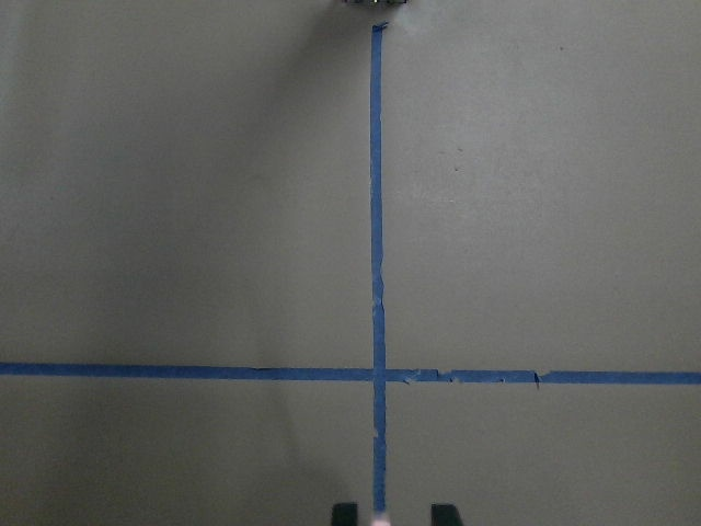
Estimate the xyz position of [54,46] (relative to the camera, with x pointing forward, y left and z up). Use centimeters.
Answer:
(50.5, 29.8, 21.5)

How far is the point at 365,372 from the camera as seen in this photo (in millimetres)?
411

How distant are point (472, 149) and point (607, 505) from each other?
1.028 feet

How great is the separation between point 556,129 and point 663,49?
0.151m

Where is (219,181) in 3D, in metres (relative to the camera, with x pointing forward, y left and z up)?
(0.461, 0.120, 0.073)

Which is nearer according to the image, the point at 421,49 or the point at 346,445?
the point at 346,445

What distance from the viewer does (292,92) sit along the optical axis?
0.490m

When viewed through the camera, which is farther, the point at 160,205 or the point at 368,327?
the point at 160,205

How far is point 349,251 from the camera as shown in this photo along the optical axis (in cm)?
44.1

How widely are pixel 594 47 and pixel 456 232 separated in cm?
24.9

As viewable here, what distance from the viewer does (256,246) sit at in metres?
0.443

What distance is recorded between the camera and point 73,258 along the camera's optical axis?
1.440 ft

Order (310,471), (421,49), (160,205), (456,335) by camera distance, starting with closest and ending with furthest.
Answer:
(310,471), (456,335), (160,205), (421,49)

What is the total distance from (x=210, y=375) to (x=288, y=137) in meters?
0.225

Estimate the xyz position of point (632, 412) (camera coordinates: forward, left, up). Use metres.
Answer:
(0.402, -0.223, -0.120)

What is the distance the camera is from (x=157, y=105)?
48.4 centimetres

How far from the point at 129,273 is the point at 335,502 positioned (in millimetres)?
253

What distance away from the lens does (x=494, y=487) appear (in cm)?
38.5

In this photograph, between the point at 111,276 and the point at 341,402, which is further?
the point at 111,276

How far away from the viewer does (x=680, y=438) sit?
0.396 metres

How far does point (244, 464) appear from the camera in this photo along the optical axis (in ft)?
1.279

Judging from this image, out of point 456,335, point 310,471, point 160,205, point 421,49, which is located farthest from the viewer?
point 421,49

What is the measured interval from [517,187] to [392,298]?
155 millimetres
